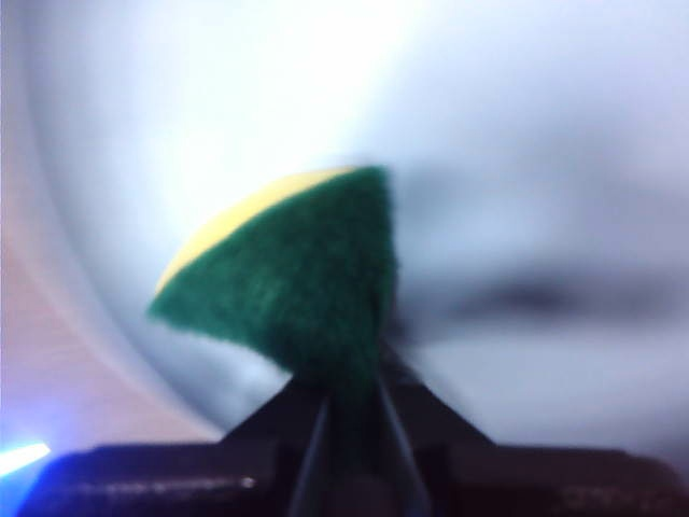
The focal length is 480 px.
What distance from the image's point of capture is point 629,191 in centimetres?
17.7

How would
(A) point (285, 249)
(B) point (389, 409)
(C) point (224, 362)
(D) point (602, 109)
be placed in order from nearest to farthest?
(B) point (389, 409) < (A) point (285, 249) < (D) point (602, 109) < (C) point (224, 362)

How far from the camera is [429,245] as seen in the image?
190 mm

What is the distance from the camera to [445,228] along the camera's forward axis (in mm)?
188

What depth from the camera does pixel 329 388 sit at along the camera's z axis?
10.0cm

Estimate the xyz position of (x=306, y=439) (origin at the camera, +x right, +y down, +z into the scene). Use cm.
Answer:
(-0.8, 3.0, 8.0)

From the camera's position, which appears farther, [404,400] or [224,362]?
[224,362]

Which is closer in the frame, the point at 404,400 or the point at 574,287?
the point at 404,400

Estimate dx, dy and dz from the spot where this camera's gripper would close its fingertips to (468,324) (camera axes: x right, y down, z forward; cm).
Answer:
(4.6, 0.1, 5.7)

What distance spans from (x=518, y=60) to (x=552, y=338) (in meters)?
0.103

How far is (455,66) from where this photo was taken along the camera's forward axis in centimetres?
17.5

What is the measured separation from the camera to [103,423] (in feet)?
0.689

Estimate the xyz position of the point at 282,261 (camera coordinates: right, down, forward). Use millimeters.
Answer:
(-16, 1, 112)

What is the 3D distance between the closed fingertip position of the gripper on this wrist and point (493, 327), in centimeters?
7.8

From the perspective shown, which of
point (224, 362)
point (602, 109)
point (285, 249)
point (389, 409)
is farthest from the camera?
point (224, 362)

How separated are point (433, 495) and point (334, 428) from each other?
42mm

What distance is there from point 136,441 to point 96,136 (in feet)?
0.422

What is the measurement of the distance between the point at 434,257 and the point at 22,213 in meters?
0.173

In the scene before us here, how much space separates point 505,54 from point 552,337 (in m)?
0.105

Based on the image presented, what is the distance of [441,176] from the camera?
18.5 cm

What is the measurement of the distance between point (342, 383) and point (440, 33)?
5.18 inches

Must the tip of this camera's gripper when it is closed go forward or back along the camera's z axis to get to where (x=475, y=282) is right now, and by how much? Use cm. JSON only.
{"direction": "forward", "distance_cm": 5.5}

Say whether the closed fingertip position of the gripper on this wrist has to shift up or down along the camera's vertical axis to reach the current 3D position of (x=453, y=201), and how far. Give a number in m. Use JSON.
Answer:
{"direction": "up", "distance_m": 0.047}

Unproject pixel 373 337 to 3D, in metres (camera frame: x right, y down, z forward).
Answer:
(0.005, 0.018, 0.109)

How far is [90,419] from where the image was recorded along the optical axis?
209mm

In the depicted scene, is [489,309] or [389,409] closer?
[389,409]

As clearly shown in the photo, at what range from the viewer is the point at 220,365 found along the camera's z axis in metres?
0.212
